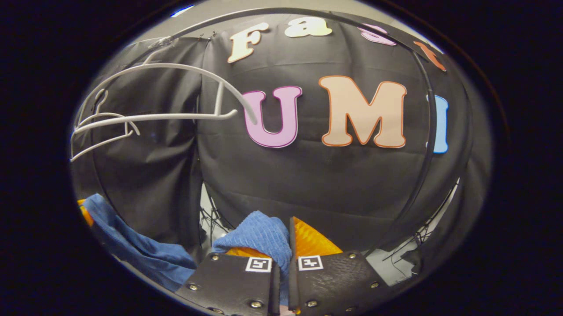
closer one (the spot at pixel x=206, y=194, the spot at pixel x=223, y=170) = The spot at pixel x=223, y=170.
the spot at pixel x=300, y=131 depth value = 526 mm.
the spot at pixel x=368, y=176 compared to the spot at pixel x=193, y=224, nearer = The spot at pixel x=368, y=176.
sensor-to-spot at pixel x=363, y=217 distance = 520 mm.
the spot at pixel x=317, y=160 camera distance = 534 mm.
